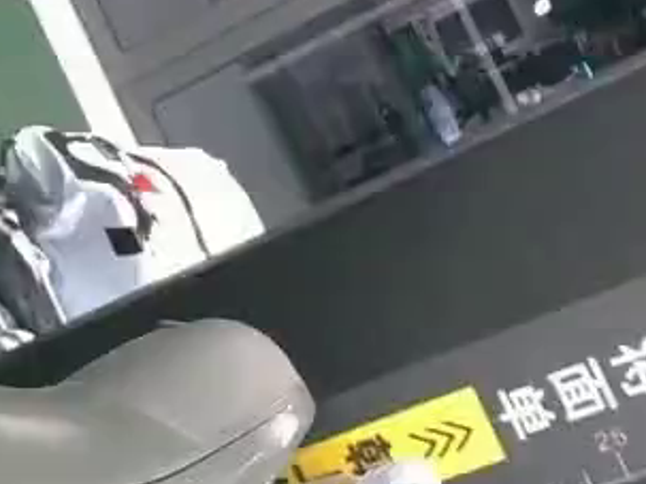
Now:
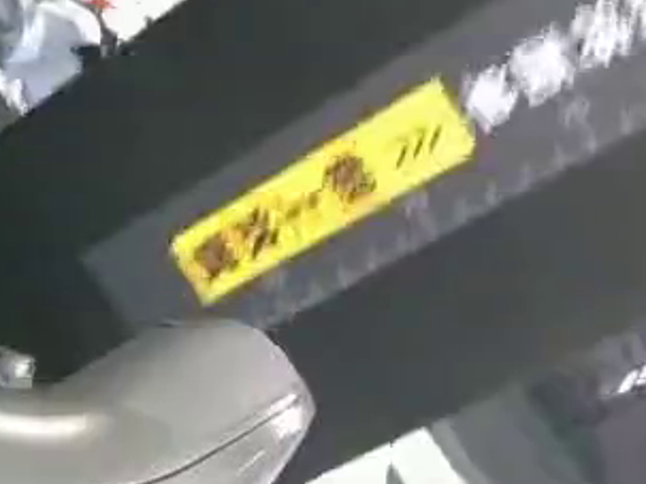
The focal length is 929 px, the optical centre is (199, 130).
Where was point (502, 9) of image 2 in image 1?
[544, 331]
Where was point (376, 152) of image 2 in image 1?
[405, 440]
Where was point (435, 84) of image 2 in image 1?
[470, 390]
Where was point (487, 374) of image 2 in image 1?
out of view
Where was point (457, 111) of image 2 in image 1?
[490, 419]
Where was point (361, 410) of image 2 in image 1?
out of view
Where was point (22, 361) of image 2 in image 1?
out of view
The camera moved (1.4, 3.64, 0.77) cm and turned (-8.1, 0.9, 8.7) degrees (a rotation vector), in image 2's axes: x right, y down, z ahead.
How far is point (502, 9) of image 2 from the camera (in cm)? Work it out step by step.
In image 1: (544, 331)
Lens distortion: small
Corrected for the turn = (544, 331) rotated by (8.1, -0.9, -8.7) degrees = (538, 145)
Parallax in y = 145 - 9 = 136 px
Pixels from centre = 145 - 130 = 15 px
Depth = (focal length × move down - pixels from centre × move ahead) / parallax = (929 × 3.64 - 15 × 0.77) / 136 = (3381.56 - 11.55) / 136 = 3370.01 / 136 = 24.8 cm
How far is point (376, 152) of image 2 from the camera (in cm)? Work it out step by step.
In image 1: (405, 440)
Lens distortion: small
Corrected for the turn = (405, 440) rotated by (8.1, -0.9, -8.7) degrees = (416, 268)
Parallax in y = 268 - 152 = 116 px
Pixels from centre = 268 - 130 = 138 px
Depth = (focal length × move down - pixels from centre × move ahead) / parallax = (929 × 3.64 - 138 × 0.77) / 116 = (3381.56 - 106.26) / 116 = 3275.3 / 116 = 28.2 cm
